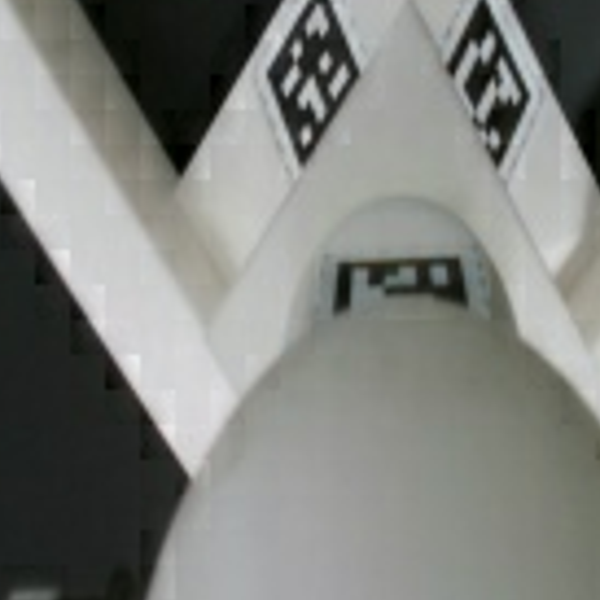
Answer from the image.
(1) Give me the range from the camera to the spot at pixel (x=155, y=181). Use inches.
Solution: 7.3
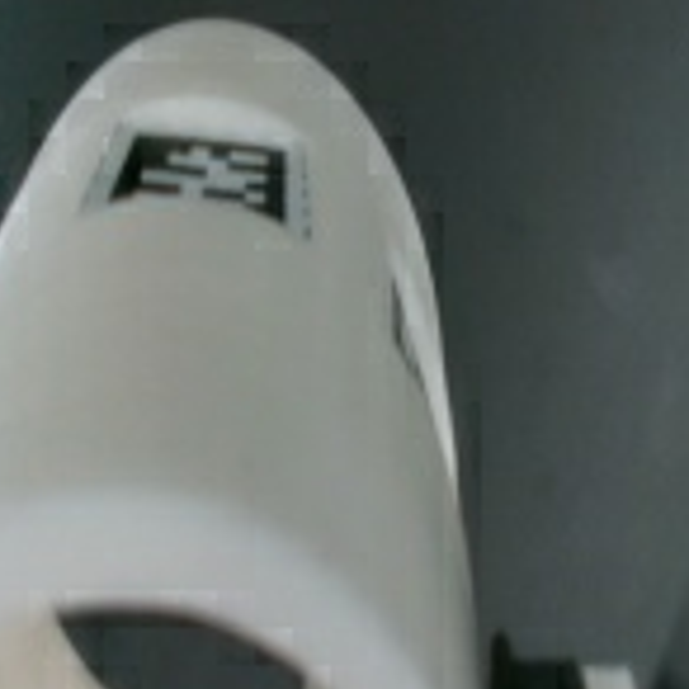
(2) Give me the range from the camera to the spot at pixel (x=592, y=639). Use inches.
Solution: 10.6
